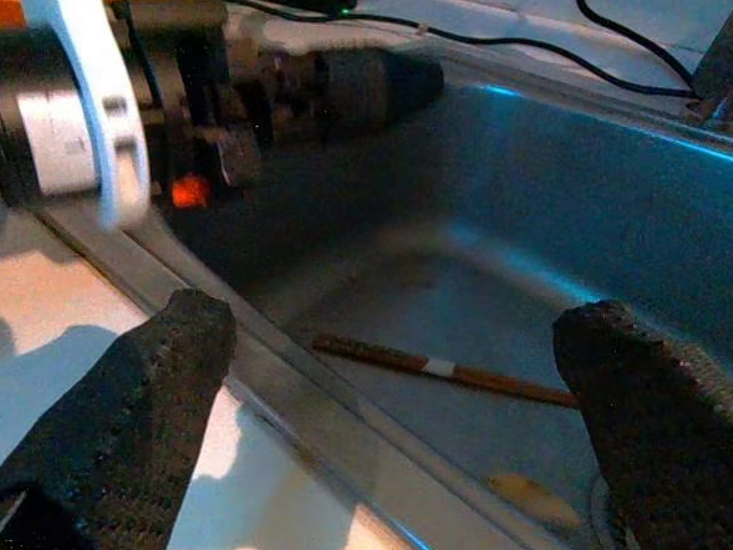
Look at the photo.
From the look of it, the point at (319,105) is 14.1 cm from the camera.
The depth of the point at (722,121) is 37.6 cm.
The point at (289,0) has a depth from the camera of 58.1 cm.
From the look of it, the point at (111,371) is 6.8 cm from the camera.
Comparing the point at (65,344) and the point at (607,126), the smaller distance from the camera belongs to the point at (65,344).
